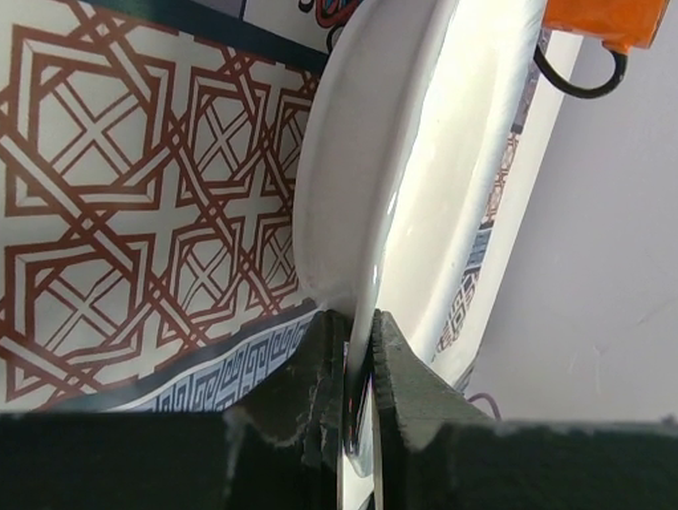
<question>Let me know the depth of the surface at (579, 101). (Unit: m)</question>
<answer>Approx. 0.708 meters</answer>
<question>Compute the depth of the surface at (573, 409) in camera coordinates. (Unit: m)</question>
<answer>Approx. 0.777 meters</answer>
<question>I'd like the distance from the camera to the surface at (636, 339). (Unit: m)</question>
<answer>Approx. 0.718 meters</answer>
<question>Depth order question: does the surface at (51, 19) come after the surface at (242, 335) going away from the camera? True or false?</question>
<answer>False</answer>
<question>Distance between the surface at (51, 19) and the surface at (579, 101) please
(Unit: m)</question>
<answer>Approx. 0.748 meters</answer>
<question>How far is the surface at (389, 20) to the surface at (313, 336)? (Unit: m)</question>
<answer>Approx. 0.081 meters</answer>
